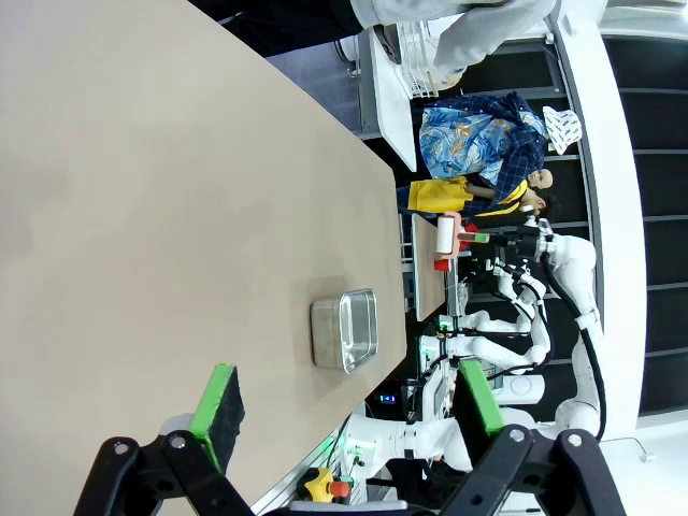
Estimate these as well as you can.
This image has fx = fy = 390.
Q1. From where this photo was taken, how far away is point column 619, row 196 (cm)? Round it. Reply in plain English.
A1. In camera coordinates, point column 619, row 196 has a depth of 362 centimeters.

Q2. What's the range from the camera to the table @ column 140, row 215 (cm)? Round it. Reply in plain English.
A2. The camera sees the table @ column 140, row 215 at a depth of 30 centimeters.

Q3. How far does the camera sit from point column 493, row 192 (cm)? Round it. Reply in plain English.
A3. Judging by eye, point column 493, row 192 is 178 centimeters from the camera.

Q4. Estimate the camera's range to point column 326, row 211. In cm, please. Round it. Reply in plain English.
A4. Point column 326, row 211 is at a depth of 69 centimeters.

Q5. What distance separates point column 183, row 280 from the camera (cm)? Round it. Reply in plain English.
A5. Point column 183, row 280 is at a depth of 35 centimeters.

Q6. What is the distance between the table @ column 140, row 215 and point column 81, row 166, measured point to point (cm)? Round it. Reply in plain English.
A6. The real-world distance between the table @ column 140, row 215 and point column 81, row 166 is approximately 7 centimeters.

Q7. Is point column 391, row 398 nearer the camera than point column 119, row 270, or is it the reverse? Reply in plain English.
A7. Looking at point column 391, row 398 and point column 119, row 270, what sits nearer the lens is point column 119, row 270.

